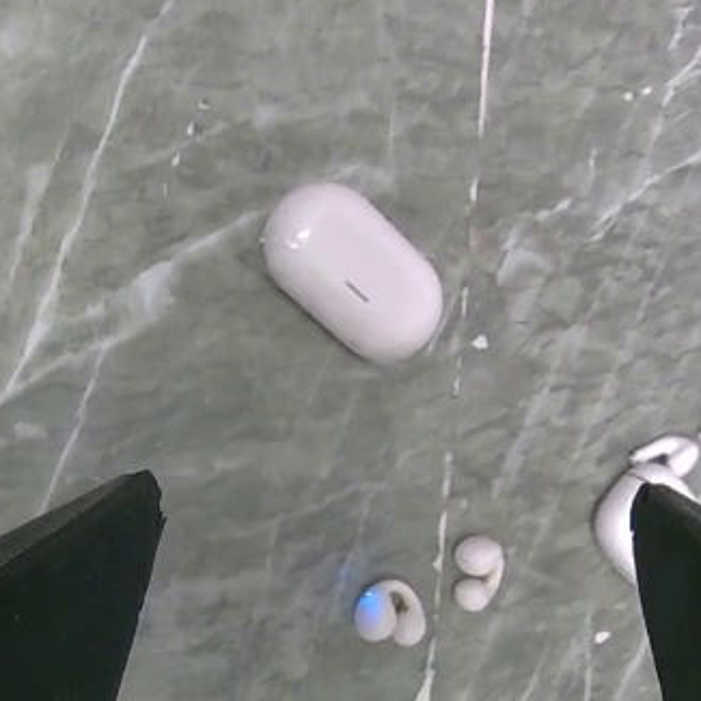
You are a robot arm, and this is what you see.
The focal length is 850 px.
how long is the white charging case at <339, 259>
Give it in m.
It's 0.066 m long.
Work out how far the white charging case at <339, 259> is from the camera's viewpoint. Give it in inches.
Maybe 10.4 in.
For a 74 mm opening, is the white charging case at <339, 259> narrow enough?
Yep.
